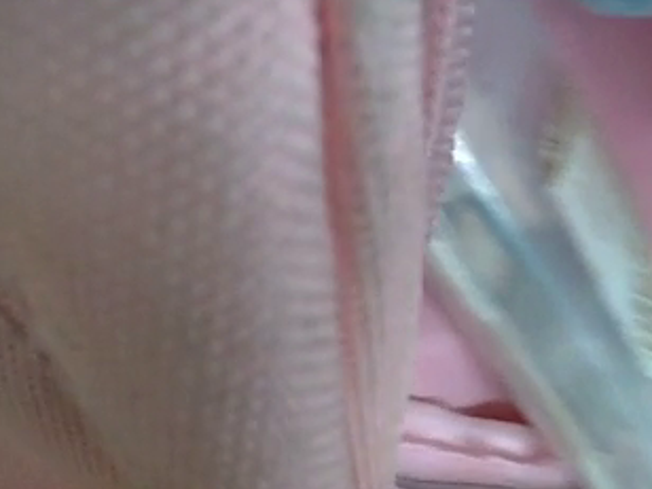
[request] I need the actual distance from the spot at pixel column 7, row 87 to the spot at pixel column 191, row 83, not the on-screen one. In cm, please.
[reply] ~1.1 centimeters
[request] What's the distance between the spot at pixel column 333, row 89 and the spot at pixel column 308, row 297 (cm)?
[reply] ~1.3 centimeters
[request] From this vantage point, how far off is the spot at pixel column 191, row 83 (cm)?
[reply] ~4.6 centimeters
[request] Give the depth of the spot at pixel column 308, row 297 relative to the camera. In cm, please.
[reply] ~5.2 centimeters
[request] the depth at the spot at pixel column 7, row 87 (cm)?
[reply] ~4.7 centimeters
